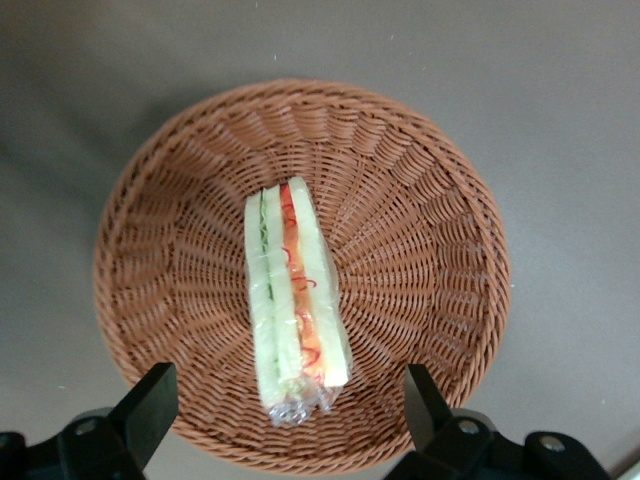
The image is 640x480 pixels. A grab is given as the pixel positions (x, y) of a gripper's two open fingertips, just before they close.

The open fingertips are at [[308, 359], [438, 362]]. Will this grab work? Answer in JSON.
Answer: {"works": false, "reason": "finger_hits_object"}

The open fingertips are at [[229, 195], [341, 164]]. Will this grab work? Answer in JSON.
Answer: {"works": false, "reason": "slips"}

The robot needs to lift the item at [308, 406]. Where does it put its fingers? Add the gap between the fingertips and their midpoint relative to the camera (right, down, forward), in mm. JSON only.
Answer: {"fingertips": [[239, 346], [352, 304]], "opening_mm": 72, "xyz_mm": [-16, 47, 228]}

